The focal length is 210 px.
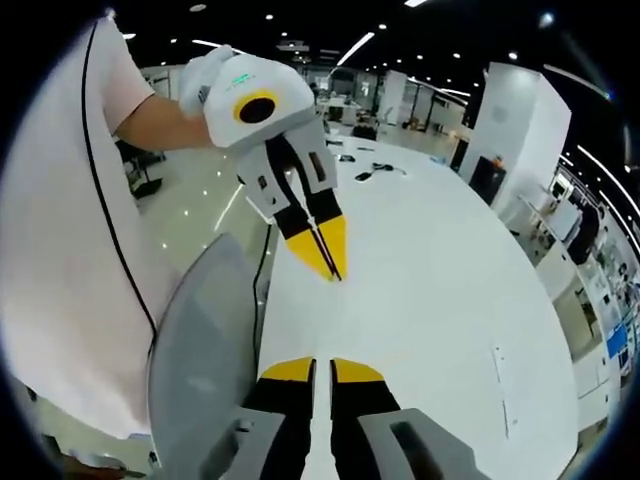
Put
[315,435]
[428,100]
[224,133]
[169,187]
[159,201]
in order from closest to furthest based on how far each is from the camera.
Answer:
[224,133] < [315,435] < [159,201] < [169,187] < [428,100]

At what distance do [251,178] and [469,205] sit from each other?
47.09 inches

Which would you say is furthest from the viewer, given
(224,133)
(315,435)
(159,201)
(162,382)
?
(159,201)

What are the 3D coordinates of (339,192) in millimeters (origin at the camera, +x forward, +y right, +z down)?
(793, 73, -252)

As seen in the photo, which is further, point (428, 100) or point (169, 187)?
point (428, 100)

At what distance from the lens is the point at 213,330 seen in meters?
0.314

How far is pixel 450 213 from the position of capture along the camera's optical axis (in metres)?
0.820

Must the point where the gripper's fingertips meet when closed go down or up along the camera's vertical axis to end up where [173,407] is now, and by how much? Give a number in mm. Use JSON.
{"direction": "down", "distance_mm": 140}

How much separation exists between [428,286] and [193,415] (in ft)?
1.923

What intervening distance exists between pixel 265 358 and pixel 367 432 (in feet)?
1.166

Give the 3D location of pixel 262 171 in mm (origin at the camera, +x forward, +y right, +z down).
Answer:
(150, -45, -67)

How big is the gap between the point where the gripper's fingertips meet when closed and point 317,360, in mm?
275

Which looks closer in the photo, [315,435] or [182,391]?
[182,391]

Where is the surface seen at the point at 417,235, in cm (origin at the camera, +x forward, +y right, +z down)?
(66.5, 32.9, -7.5)

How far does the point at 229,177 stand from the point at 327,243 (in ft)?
11.141

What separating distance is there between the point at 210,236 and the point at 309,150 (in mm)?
2237

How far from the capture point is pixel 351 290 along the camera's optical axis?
0.485 metres

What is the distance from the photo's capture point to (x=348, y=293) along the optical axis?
1.572 feet

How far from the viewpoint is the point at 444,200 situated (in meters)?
0.905

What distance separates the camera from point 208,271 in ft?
1.112

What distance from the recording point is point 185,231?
205.0cm

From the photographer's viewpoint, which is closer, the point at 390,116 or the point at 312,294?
the point at 312,294

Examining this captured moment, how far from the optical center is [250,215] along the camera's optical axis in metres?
2.354

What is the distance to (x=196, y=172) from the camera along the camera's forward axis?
305.2 centimetres

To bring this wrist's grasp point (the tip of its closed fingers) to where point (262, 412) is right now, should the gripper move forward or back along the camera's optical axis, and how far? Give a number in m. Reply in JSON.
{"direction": "back", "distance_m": 0.073}

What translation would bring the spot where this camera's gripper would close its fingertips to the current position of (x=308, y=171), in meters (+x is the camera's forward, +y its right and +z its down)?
(0.024, -0.021, -0.121)

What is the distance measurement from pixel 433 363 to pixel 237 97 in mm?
517
